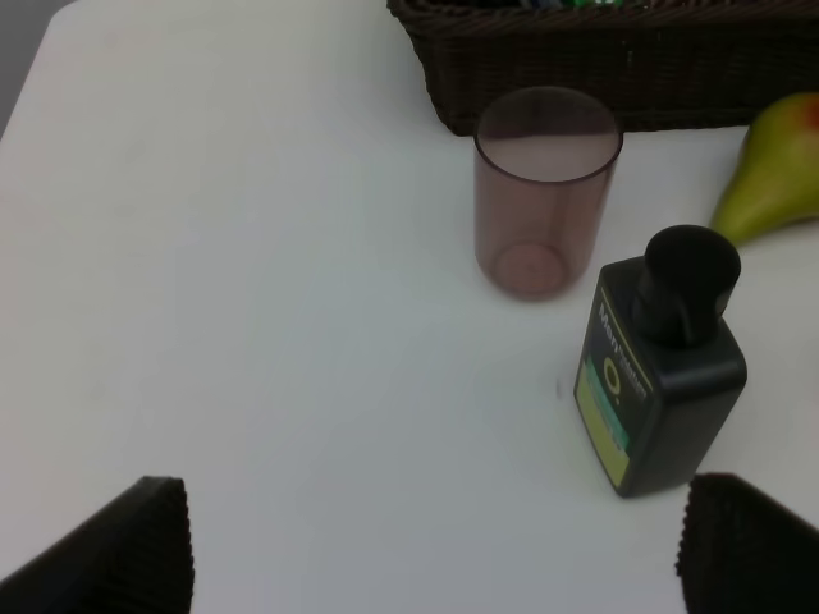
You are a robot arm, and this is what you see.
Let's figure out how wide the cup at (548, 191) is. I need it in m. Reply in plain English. 0.061 meters
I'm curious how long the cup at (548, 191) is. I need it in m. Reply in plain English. It's about 0.105 meters long.
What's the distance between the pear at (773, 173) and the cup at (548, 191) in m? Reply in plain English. Just about 0.141 meters.
